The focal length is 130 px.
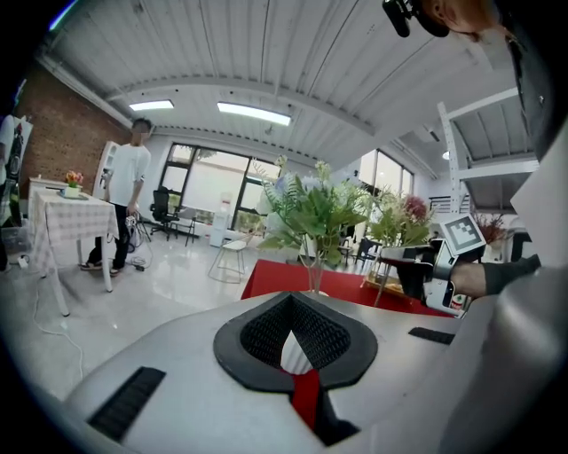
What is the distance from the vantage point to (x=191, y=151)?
3076mm

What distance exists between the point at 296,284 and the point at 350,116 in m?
2.50

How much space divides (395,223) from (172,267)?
7.590ft

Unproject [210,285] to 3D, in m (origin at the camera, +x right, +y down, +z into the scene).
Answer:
(-0.942, 0.747, 1.462)

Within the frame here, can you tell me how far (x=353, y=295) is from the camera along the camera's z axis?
1.517 ft

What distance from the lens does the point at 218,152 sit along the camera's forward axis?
10.676ft

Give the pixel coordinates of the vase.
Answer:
(297, 352)

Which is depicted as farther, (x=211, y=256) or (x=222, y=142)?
(x=222, y=142)

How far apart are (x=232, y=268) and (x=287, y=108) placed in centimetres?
290.5

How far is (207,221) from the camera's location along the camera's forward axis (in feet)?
10.97

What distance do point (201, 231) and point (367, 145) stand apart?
13.451 feet

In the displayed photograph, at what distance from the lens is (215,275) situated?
1737 mm

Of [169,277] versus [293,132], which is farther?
[293,132]

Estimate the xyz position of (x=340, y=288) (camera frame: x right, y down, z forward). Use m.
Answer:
(0.229, 0.265, 0.516)

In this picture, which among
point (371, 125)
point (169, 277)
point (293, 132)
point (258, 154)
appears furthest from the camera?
point (258, 154)

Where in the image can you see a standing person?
(125,205)

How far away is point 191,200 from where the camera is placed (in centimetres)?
320.6

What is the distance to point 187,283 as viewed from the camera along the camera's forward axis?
1.35 meters

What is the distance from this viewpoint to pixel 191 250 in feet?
7.38
